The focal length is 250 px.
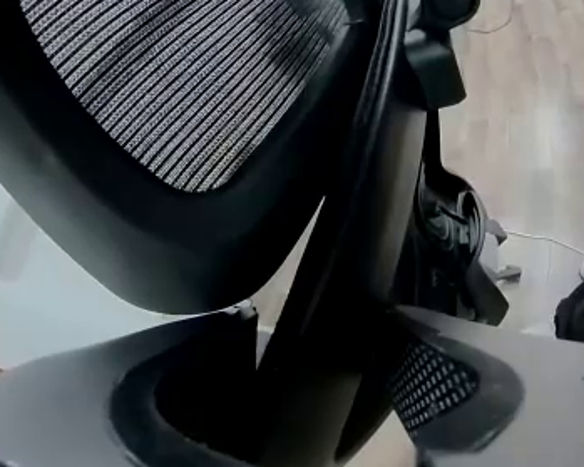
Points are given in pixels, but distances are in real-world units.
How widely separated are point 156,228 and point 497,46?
1872 mm

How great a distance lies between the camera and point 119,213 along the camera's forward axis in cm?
7.7

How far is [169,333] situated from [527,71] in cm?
168.2

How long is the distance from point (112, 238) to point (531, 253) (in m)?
1.139

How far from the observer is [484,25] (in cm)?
102.1

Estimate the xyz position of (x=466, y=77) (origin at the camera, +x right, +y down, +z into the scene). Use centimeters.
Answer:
(101.0, -86.4, 107.3)

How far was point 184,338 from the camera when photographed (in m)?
0.074

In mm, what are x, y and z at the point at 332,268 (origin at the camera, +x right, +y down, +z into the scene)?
(15, 13, 93)

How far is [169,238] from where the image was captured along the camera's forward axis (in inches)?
3.32

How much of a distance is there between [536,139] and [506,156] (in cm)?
16.2

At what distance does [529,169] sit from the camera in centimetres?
76.7

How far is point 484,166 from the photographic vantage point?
36.21 inches

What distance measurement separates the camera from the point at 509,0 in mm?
897

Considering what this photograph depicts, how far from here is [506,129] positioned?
868mm

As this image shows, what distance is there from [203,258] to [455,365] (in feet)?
0.279

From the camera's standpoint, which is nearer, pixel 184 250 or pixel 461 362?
pixel 461 362

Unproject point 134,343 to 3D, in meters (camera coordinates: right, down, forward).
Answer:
(-0.047, 0.034, 0.070)

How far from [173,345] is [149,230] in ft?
0.123

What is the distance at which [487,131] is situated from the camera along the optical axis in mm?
934
